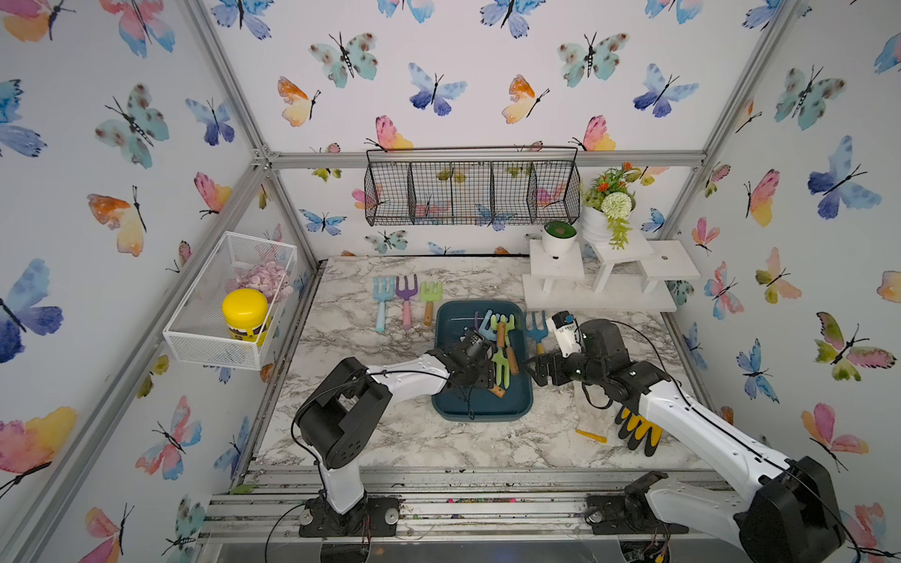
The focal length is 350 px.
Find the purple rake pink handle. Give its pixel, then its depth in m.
(406, 307), 1.102 m
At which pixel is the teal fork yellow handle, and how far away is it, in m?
(536, 332), 1.059 m
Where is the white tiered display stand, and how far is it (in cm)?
(624, 288), 113.2 cm
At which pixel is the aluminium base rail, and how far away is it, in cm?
(506, 505), 77.9 cm
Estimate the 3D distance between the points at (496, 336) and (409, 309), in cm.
28.6
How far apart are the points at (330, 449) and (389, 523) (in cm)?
38.9
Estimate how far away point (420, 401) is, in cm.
92.3
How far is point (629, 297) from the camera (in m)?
1.122
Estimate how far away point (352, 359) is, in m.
0.529
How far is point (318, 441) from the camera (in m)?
0.476
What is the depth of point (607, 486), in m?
0.814
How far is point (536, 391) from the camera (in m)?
0.940
